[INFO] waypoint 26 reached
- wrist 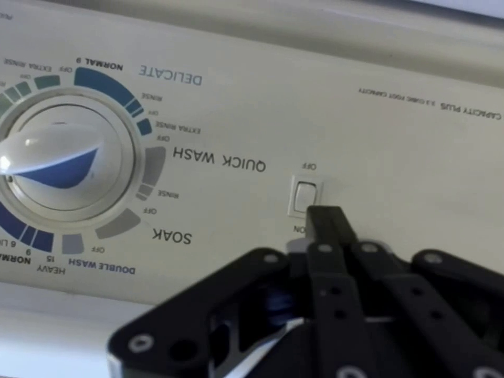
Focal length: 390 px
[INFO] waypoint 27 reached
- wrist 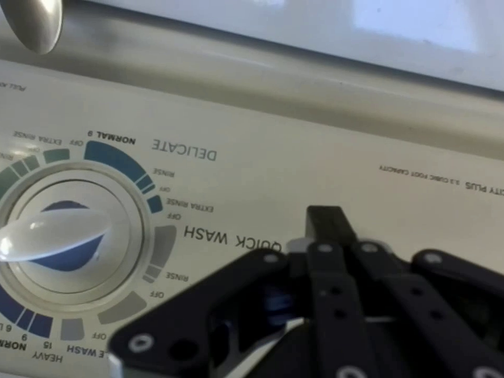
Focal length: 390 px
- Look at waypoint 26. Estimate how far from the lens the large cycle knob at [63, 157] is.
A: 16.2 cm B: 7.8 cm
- A: 16.2 cm
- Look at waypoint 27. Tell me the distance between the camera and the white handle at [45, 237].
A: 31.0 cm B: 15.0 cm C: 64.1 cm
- B: 15.0 cm
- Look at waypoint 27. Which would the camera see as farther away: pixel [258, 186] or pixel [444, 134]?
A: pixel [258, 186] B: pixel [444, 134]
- B: pixel [444, 134]
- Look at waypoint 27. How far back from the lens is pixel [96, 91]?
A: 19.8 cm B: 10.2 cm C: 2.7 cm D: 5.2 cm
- A: 19.8 cm
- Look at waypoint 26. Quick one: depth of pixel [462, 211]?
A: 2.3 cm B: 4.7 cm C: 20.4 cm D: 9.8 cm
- C: 20.4 cm
